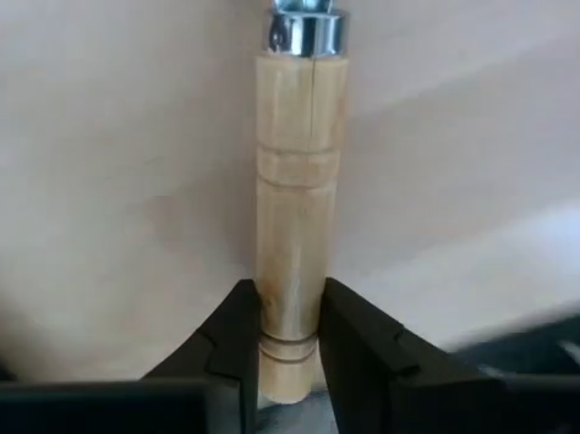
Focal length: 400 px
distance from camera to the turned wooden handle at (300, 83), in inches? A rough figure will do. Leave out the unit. 3
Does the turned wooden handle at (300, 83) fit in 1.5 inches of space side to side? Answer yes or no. Yes
